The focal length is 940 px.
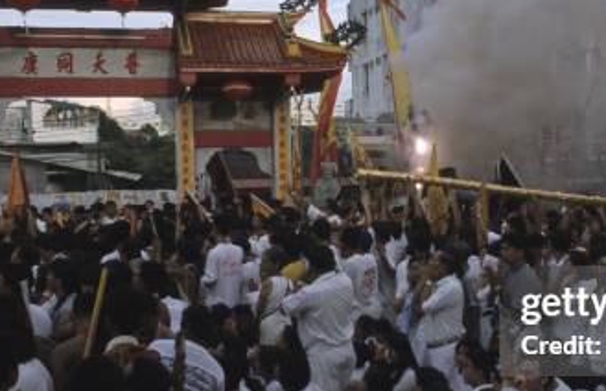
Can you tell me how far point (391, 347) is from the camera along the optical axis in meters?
5.62

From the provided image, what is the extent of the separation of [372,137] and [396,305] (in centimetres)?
2731

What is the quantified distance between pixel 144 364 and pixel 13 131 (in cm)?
3436

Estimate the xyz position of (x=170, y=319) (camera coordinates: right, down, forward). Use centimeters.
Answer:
(-76, 72, 549)

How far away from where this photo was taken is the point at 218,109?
2013 cm

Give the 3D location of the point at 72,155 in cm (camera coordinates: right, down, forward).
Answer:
(-776, -134, 3274)

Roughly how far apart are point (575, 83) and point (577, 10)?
6.32 ft

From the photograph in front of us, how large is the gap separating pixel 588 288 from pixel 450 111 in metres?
14.7

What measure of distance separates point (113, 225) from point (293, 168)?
11.6 m

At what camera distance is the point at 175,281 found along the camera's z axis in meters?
7.04

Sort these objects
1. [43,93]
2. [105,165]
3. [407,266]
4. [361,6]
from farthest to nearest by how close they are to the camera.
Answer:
[361,6], [105,165], [43,93], [407,266]

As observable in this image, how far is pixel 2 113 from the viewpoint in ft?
63.8

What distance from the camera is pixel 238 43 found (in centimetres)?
1999

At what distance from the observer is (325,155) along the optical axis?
815 inches

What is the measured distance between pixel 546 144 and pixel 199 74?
8213mm

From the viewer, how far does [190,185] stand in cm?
1946

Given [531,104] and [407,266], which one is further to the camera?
[531,104]

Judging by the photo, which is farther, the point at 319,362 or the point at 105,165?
the point at 105,165

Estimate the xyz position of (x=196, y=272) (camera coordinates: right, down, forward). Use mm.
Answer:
(-887, 640, 7976)

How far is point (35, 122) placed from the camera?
39076 millimetres

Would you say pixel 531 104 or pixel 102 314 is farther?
pixel 531 104

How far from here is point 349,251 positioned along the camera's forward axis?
7429 mm

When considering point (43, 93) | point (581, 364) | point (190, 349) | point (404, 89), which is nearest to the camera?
point (190, 349)
